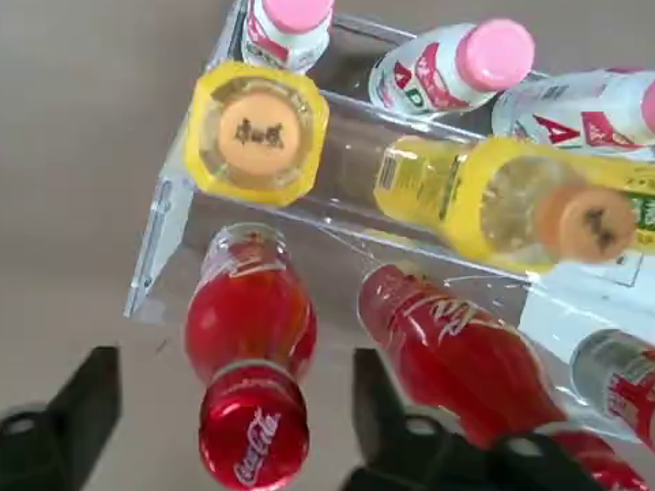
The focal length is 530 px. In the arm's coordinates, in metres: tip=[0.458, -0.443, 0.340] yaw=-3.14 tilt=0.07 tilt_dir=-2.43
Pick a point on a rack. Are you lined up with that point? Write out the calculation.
Rack: at (158, 241)
Spot straight below the gripper: (238, 366)
Error right in the image: about -0.044 m
Error up in the image: about 0.016 m
Image right, in the arm's axes = (cos(yaw), sin(yaw)) = (cos(-3.14), sin(-3.14)) = (-1.000, -0.002)
Image up, in the arm's axes = (-sin(yaw), cos(yaw)) = (0.002, -1.000)
Move = error right * image right + error up * image up = -0.044 * (-1.000, -0.002) + 0.016 * (0.002, -1.000) = (0.044, -0.016) m
New position = tip + move = (0.458, -0.443) + (0.044, -0.016) = (0.502, -0.459) m
Distance to move = sqrt(0.044^2 + (-0.016)^2) = 0.047 m
Lined up (within 0.02 m)? 0.047 >= 0.02, so no
